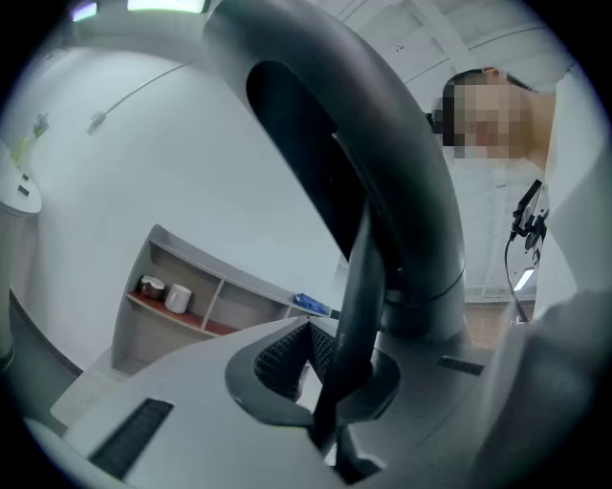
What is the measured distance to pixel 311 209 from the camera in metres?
0.97

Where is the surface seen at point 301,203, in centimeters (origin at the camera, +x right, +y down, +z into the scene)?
(-2.4, -26.9, 93.0)

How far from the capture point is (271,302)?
0.73 meters

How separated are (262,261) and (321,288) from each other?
44.6cm

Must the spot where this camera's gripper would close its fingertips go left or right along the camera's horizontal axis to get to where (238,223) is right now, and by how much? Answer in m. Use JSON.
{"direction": "left", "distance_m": 0.346}

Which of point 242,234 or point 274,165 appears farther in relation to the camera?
point 274,165

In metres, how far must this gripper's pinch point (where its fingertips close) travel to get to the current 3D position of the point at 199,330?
0.55

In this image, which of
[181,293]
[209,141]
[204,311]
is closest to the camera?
[181,293]

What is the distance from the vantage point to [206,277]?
557 millimetres

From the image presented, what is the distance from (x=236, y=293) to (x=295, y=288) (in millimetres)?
332

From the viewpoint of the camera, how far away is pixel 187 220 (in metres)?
0.55

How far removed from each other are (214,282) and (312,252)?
585 mm

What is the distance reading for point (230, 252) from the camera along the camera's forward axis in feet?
2.13

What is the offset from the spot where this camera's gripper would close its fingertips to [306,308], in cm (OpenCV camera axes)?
(-0.2, 26.6, 56.8)

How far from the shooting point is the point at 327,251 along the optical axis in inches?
39.95

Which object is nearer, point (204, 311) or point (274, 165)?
point (204, 311)

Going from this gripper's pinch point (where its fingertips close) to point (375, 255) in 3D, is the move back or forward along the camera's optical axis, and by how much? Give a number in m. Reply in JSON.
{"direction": "back", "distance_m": 0.048}

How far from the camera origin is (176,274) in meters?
0.49

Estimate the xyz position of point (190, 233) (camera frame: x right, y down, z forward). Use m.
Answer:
(-0.520, -0.051, 0.556)

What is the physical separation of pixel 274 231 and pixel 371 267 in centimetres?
76.7

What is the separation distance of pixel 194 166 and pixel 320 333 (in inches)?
35.11

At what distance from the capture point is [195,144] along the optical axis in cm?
58.3

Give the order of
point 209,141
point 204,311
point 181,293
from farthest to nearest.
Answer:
point 209,141
point 204,311
point 181,293

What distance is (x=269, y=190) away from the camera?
0.81 meters

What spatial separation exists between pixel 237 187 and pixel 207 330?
68.9 centimetres

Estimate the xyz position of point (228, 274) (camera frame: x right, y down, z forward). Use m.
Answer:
(-0.350, 0.137, 0.604)
